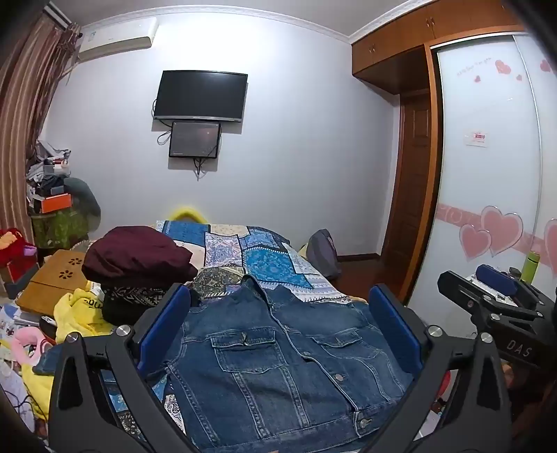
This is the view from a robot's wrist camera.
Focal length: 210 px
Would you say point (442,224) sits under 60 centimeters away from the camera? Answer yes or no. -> no
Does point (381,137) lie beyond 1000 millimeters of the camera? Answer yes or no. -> yes
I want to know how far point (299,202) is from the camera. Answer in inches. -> 76.7 inches
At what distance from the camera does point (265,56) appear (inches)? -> 58.2 inches
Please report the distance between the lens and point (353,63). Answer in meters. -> 1.687 meters
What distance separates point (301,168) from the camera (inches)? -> 73.6 inches
